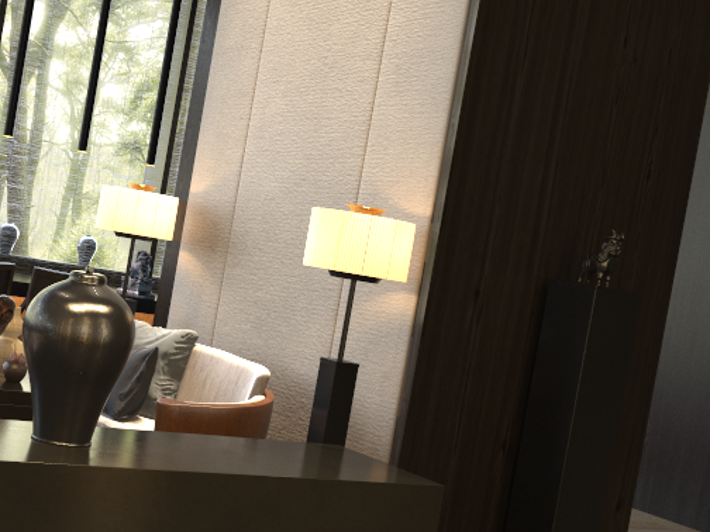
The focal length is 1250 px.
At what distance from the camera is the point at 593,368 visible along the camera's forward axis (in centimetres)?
460

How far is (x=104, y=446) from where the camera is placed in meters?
3.43

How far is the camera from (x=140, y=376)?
5056 mm

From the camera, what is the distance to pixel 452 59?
4.62 metres

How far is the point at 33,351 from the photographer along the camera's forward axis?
3301 millimetres

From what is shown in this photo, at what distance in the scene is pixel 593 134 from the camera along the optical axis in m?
4.89

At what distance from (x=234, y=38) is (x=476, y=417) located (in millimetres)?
2342

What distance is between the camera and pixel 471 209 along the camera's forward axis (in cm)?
457

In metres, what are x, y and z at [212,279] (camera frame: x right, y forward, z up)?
(-0.67, 5.84, -0.06)

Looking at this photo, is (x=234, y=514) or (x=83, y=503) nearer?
(x=83, y=503)

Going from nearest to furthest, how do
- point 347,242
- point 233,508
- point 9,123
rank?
point 233,508 < point 347,242 < point 9,123

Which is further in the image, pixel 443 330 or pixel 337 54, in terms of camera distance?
pixel 337 54

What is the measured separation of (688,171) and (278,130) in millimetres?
1746

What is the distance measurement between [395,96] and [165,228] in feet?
5.06

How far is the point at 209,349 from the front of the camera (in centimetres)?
526

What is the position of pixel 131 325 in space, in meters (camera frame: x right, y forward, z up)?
(-0.61, 3.38, -0.16)

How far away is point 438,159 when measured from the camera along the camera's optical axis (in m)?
4.60

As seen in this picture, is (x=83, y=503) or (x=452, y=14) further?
(x=452, y=14)

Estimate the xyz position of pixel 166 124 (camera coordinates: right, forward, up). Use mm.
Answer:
(-1479, 9756, 1112)

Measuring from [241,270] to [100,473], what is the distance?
2.53m

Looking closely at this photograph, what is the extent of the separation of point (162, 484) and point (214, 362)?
6.30ft

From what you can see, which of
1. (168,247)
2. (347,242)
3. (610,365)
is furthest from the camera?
(168,247)

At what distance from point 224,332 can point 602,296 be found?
1.85 m
